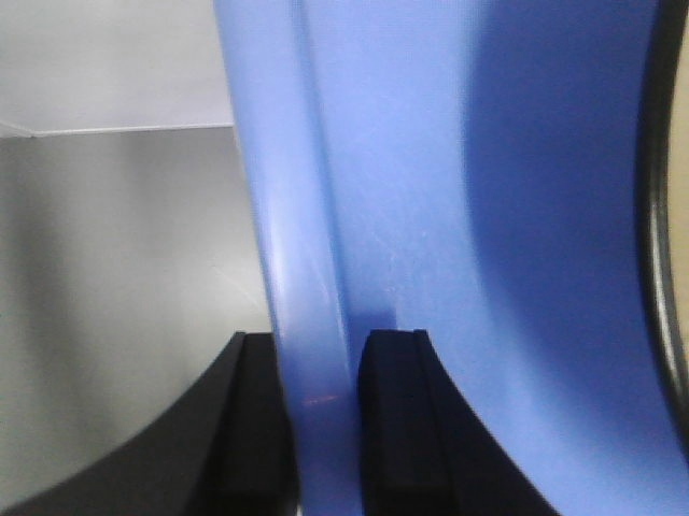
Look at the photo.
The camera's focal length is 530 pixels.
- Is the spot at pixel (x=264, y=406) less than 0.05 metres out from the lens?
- no
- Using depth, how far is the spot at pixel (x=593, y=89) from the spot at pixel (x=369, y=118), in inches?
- roughly 2.5 inches
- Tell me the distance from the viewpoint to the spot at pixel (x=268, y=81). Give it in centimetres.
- Somewhere near 9.5 centimetres.
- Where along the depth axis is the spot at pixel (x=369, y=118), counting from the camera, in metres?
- It's 0.136 metres away.
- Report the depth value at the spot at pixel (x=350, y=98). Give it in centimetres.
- That's 13.5 centimetres.
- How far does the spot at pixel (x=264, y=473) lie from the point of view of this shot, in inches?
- It's 3.0 inches away.
